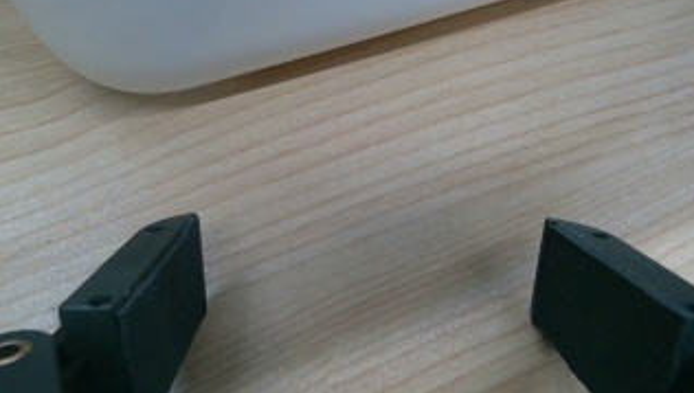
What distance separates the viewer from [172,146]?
0.415 ft

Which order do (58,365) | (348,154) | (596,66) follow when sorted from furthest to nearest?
(596,66)
(348,154)
(58,365)

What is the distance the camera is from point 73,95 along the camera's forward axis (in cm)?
13.4

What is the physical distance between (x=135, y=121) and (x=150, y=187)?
2.3 centimetres

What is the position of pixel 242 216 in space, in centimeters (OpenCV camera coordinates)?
(-2.6, 0.5, 11.7)

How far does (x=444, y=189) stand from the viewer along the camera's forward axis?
124 millimetres

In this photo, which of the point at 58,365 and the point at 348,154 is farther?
the point at 348,154

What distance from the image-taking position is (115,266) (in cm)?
7.2

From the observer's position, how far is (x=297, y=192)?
4.77 inches

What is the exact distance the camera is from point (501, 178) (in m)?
0.13

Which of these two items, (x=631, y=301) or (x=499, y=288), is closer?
(x=631, y=301)

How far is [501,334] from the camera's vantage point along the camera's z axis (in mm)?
105

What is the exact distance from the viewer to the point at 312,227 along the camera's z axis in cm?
11.6

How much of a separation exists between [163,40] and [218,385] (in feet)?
0.26

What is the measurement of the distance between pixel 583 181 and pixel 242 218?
0.289ft

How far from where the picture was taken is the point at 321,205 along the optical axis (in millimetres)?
120

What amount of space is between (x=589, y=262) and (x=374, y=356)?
0.05 m

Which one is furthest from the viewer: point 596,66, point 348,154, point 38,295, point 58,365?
point 596,66

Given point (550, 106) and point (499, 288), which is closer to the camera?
point (499, 288)

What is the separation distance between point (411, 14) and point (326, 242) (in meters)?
0.07

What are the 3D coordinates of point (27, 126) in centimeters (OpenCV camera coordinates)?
(-8.8, -1.9, 12.7)

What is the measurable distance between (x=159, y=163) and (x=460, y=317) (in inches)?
3.32

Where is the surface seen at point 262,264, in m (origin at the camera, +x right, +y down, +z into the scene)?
(-0.020, 0.016, 0.111)
